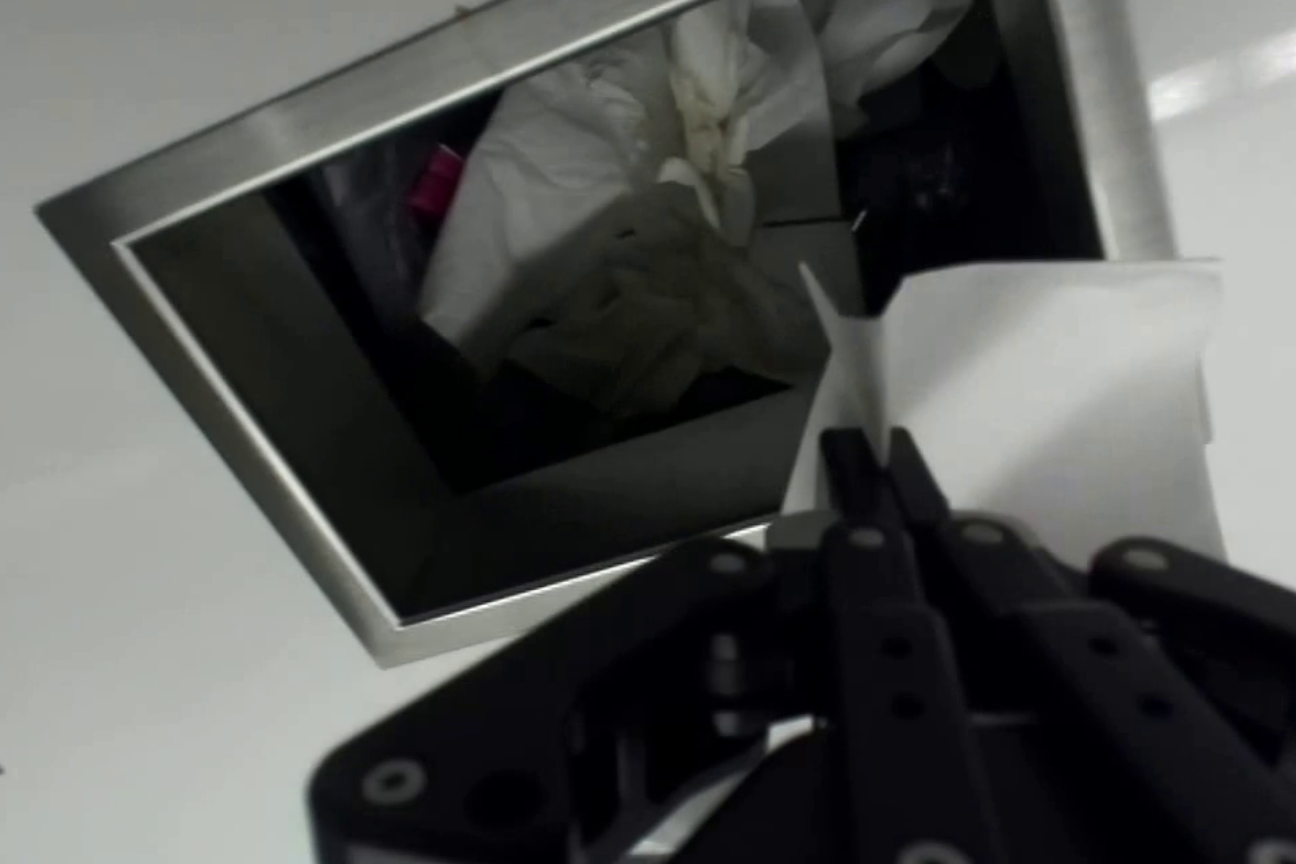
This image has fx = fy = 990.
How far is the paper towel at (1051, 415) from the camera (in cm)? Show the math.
Actual span ≈ 6.8 cm
Edges: (811, 418), (1210, 414)
Span in pixels = √((1210 - 811)² + (418 - 414)²) = 399 px
Depth = focal length × actual span / span in pixels = 990 × 6.8 / 399 = 16.9 cm
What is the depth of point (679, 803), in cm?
11.5
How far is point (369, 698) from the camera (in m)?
0.377
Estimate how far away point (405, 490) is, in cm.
38.4
